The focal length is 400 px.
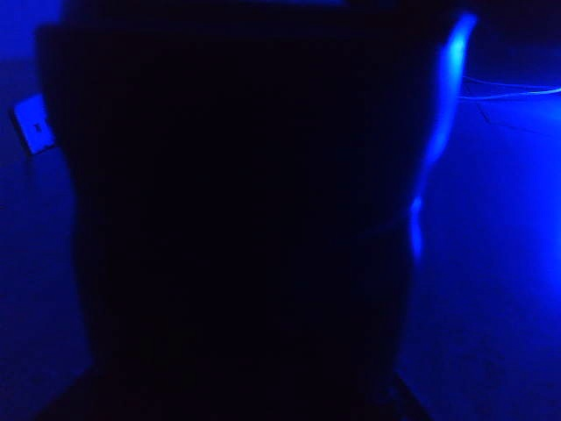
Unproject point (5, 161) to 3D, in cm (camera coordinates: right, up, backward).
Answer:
(-41.5, 7.0, -59.2)

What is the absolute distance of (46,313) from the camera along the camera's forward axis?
300 mm

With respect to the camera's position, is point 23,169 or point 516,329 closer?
point 516,329

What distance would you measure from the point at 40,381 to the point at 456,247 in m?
0.365

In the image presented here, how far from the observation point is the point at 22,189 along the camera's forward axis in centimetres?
50.1

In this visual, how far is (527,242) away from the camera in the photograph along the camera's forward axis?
0.416 meters

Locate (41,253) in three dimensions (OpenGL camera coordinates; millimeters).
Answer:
(-228, -41, -375)

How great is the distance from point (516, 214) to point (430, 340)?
0.875 ft

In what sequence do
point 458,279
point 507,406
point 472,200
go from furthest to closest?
point 472,200, point 458,279, point 507,406

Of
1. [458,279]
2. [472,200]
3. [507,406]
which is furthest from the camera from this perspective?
[472,200]

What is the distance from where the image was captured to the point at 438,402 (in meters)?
0.242

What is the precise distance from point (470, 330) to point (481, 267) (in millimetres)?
96

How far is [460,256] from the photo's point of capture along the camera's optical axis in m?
0.388

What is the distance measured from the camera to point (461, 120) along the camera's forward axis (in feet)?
2.834

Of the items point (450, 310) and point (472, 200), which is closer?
point (450, 310)

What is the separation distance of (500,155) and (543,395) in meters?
0.505

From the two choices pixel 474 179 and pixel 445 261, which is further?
pixel 474 179

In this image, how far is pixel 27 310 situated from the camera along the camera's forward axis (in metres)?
0.304

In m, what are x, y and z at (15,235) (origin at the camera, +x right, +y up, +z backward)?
(-0.271, -0.026, -0.401)

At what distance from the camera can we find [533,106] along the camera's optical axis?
1010mm

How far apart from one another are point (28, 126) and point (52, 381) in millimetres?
527

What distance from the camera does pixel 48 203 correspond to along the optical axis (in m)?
0.469

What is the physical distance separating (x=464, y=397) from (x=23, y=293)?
332 mm
